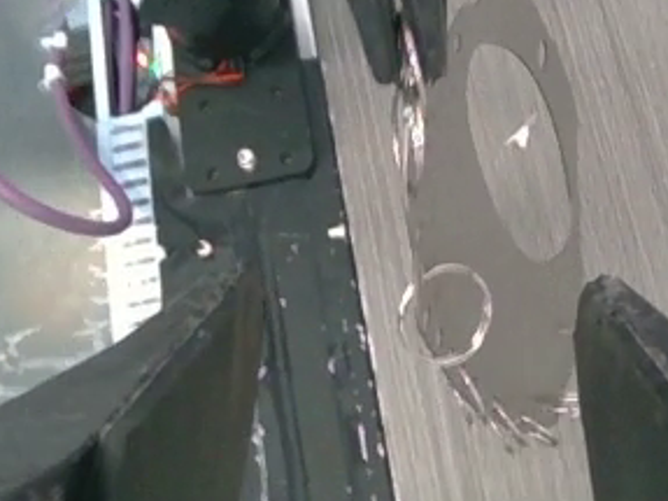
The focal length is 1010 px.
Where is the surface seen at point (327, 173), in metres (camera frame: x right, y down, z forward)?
(-0.002, -0.042, 0.541)

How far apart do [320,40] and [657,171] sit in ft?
0.655

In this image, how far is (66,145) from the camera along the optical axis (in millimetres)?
571

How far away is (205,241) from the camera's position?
21.27 inches

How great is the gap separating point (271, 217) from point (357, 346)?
0.272 feet

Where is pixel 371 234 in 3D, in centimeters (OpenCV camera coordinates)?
(2.1, -0.9, 53.0)

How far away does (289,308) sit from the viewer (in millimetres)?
526

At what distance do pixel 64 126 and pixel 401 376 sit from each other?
9.27 inches

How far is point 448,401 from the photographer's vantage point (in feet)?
1.642

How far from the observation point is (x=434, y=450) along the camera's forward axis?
0.496 m

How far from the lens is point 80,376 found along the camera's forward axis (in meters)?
0.106

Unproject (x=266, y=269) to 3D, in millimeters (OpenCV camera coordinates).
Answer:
(-33, 9, 533)

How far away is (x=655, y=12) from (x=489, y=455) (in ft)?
0.840

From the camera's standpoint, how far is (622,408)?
11.2 cm

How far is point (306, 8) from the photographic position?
1.870 ft

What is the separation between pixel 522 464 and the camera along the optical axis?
0.487m
